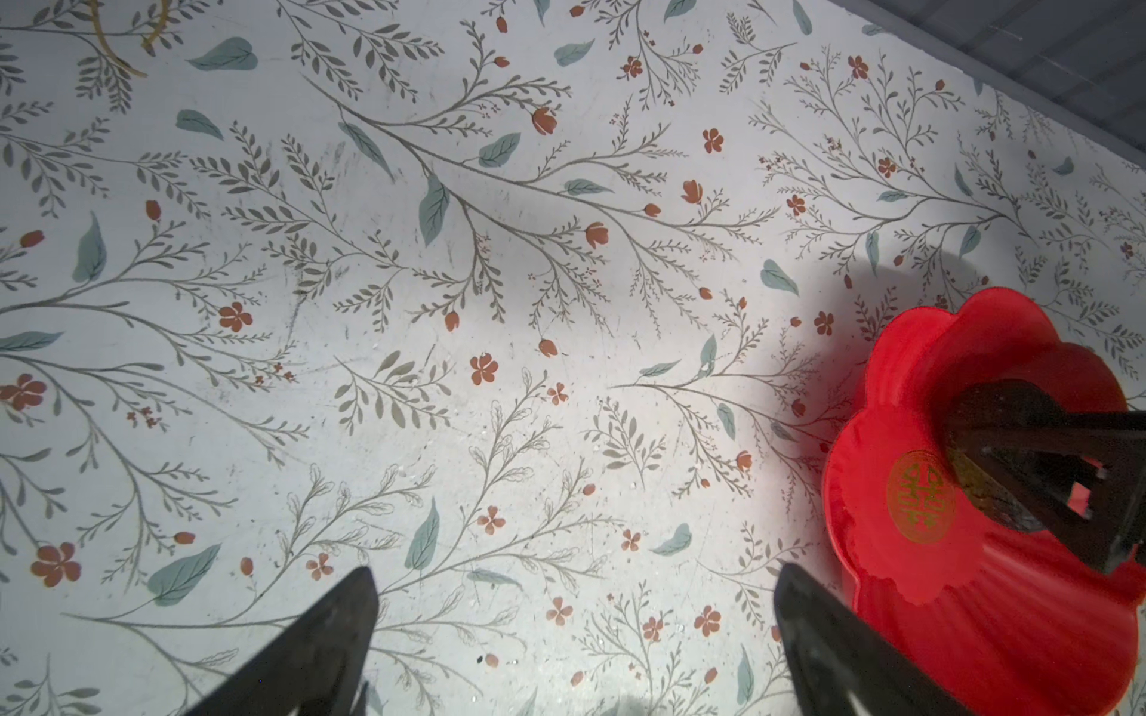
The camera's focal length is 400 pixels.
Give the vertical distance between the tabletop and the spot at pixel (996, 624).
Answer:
Its height is 17 mm.
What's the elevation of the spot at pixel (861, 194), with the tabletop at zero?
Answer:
It's 0 mm up.
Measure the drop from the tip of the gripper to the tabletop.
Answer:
I'd estimate 140 mm.
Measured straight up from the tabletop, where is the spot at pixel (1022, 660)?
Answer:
It's 33 mm up.
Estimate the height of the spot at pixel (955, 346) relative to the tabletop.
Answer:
Its height is 24 mm.
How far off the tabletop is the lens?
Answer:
The camera is at 237 mm.
